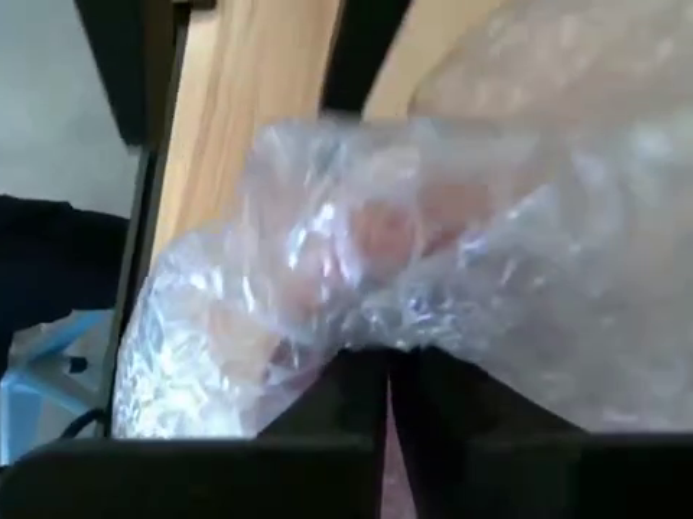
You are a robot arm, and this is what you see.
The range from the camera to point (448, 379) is 2.8 inches.
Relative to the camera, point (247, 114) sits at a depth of 10.0 inches.
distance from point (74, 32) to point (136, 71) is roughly 63.8 inches
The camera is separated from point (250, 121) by 10.0 inches.
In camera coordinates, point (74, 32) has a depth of 53.6 inches.
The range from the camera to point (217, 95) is 10.4 inches.
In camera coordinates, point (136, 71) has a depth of 3.1 inches.
